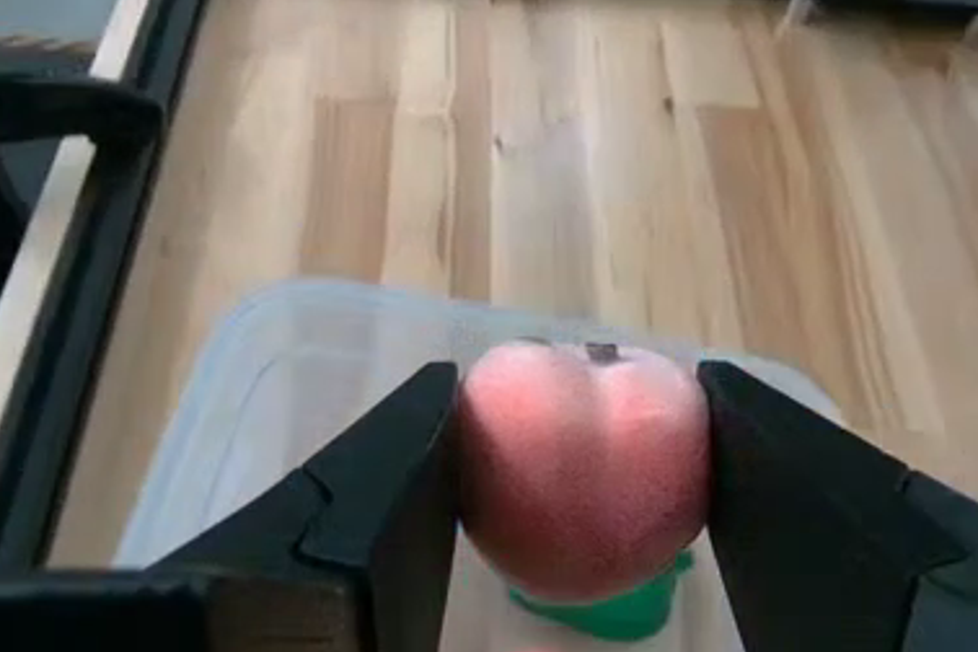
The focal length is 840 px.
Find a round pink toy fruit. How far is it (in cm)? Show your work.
Position in the image: (588, 425)
Endpoints: (584, 345), (584, 601)
Size in the image = 601 - 345 = 256 px
True size ~ 2.9 cm
Depth = focal length * true size / size in the image = 840 * 2.9 / 256 = 9.5 cm
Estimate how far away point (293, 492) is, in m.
0.07
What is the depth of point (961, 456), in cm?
31.9
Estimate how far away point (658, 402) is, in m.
0.09
